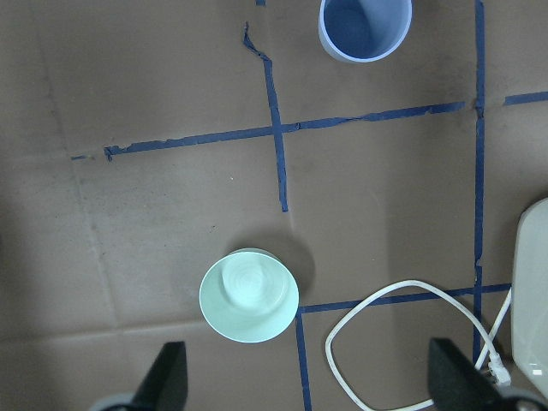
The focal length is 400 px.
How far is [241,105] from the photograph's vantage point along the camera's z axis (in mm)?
456

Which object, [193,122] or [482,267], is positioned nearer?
[193,122]

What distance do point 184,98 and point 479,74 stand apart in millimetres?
336

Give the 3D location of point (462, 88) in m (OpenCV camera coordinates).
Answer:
(0.210, -0.131, 0.451)

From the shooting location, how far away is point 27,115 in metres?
0.460

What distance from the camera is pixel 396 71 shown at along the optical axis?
44.7cm

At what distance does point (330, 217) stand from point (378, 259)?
0.083m

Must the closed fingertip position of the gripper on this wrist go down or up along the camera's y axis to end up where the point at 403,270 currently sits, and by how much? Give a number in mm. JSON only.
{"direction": "down", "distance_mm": 27}

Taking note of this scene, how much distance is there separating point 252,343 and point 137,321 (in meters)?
0.157

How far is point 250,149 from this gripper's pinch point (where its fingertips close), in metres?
0.337

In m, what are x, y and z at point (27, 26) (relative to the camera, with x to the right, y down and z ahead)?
(-0.278, -0.196, 0.434)

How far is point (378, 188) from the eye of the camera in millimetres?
481

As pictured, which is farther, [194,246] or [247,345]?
[247,345]

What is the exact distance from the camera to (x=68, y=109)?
0.458 metres

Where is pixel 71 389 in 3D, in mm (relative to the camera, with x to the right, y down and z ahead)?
(-295, 265, 559)

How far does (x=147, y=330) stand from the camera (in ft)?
1.750

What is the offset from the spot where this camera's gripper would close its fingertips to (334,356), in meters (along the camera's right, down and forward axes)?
(0.065, 0.150, 0.381)

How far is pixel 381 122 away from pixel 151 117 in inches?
10.52

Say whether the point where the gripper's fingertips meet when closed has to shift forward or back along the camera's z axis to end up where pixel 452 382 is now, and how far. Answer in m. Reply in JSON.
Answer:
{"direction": "back", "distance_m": 0.034}

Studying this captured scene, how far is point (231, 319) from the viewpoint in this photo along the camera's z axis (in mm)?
504

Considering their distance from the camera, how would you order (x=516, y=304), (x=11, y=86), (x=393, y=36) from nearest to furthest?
(x=393, y=36) < (x=11, y=86) < (x=516, y=304)

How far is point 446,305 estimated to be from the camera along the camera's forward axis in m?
0.520

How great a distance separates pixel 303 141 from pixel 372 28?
142 millimetres

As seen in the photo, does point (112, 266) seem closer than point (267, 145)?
No

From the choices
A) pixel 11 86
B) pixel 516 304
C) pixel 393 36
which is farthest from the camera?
pixel 516 304

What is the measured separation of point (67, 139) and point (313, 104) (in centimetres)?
29.3

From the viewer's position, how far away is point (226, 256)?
1.502 feet
